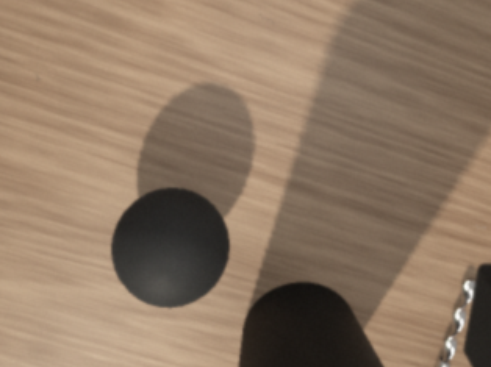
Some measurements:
In its own frame, the gripper should go toward the drill bit at <452, 339> by 94 mm right and 97 mm down.
For the fingertips to be even with the ball at <171, 247>, the arm must advance 71 mm.
Along the gripper's pointing direction, the drill bit at <452, 339> lies ahead of the fingertips by 107 mm.
To center on the ball at <171, 247>, the arm must translate left.
To bring the tool in line with the spot at <308, 213>, nudge it right.
To be level with the spot at <308, 213>, the gripper must still advance 113 mm.
